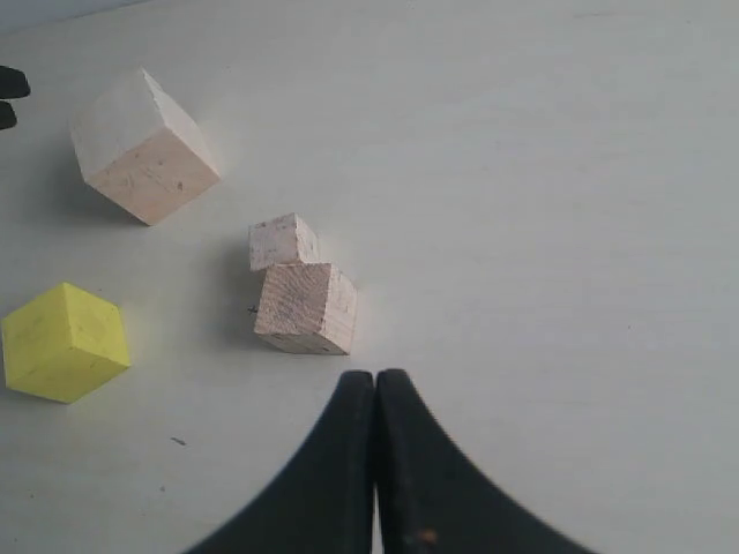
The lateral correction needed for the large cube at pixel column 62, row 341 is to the left.
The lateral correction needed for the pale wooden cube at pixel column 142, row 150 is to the left.
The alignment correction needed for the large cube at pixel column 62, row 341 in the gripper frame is 0.214 meters left and 0.125 meters down.
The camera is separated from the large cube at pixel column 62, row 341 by 0.406 meters.
